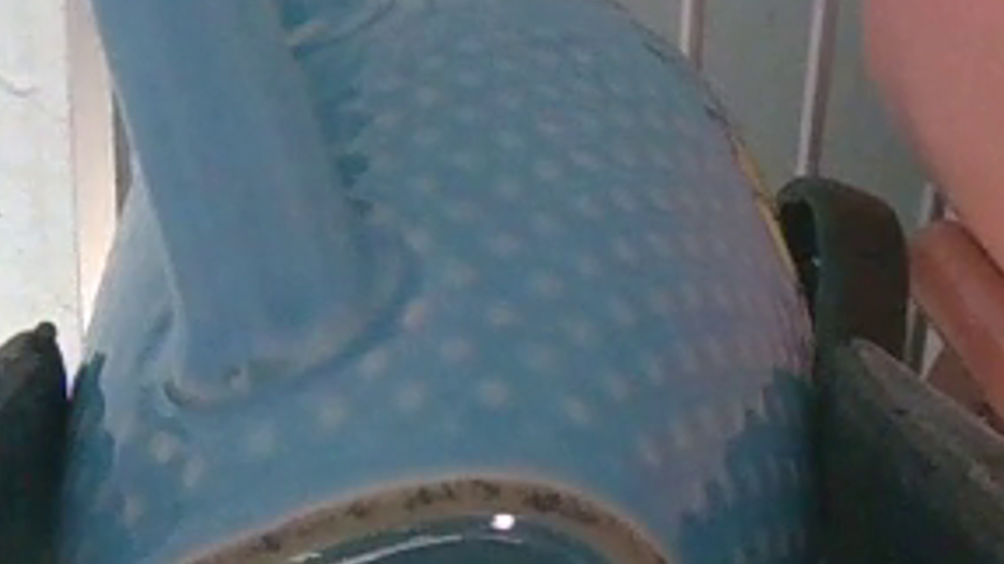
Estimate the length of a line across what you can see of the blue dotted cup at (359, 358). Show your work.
Real size: about 6.3 cm
Edges: (89, 355), (810, 364)
Size in pixels = sqrt((810 - 89)^2 + (364 - 355)^2) = 721 px
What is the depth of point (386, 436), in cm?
10.5
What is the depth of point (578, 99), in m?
0.14
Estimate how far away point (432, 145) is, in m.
0.12
